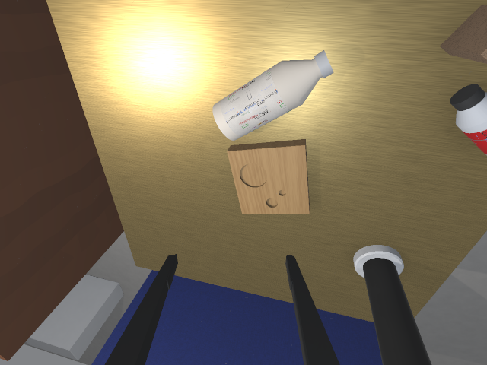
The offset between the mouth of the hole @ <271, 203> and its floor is 0.6 cm.
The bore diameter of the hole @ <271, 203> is 2.2 cm.
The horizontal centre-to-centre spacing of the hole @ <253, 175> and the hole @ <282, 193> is 6.1 cm.
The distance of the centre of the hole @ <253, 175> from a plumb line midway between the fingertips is 13.3 cm.
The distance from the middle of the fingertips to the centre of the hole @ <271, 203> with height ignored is 18.2 cm.
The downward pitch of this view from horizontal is 54 deg.
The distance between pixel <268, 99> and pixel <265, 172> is 14.6 cm.
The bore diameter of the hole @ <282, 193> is 1.4 cm.
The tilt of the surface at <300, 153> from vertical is 90 deg.
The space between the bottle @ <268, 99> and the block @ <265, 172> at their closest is 2.4 cm.
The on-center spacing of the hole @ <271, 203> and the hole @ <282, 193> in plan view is 3.1 cm.
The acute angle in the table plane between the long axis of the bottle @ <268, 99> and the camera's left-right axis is 33 deg.
